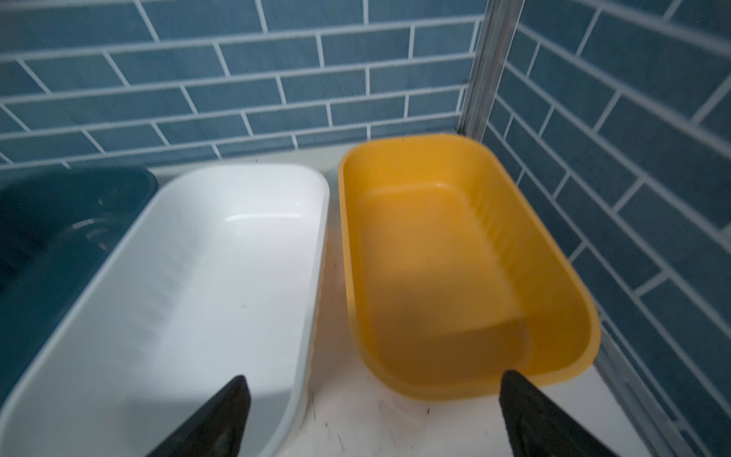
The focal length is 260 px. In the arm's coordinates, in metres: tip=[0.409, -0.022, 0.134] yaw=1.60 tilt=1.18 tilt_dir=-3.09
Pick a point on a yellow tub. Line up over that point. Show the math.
Yellow tub: at (447, 268)
Where the gripper would land: (374, 430)
Offset right in the image ≈ 0.078 m
Offset up in the image ≈ 0.131 m
Image right, in the arm's axes = (cos(yaw), sin(yaw)) = (cos(1.60), sin(1.60)) = (-0.029, 1.000)
Image up, in the arm's axes = (-sin(yaw), cos(yaw)) = (-1.000, -0.029)
Move = offset right · image right + offset up · image up = 0.078 · (-0.029, 1.000) + 0.131 · (-1.000, -0.029) = (-0.133, 0.074) m
Target = tip + move = (0.409, -0.022) + (-0.133, 0.074) = (0.276, 0.052) m
Distance to move = √((-0.133)² + 0.074²) = 0.152 m
Lined up to begin with (within 0.02 m)? 0.152 ≥ 0.02, so no
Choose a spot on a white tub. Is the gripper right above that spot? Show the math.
White tub: at (190, 277)
Where the gripper would land: (374, 430)
Offset right in the image ≈ -0.187 m
Offset up in the image ≈ 0.120 m
Image right, in the arm's axes = (cos(yaw), sin(yaw)) = (cos(1.60), sin(1.60)) = (-0.029, 1.000)
Image up, in the arm's axes = (-sin(yaw), cos(yaw)) = (-1.000, -0.029)
Move = offset right · image right + offset up · image up = -0.187 · (-0.029, 1.000) + 0.120 · (-1.000, -0.029) = (-0.115, -0.190) m
Target = tip + move = (0.409, -0.022) + (-0.115, -0.190) = (0.294, -0.212) m
Distance to move = √((-0.115)² + (-0.190)²) = 0.222 m
Lined up (within 0.02 m)? 0.222 ≥ 0.02, so no
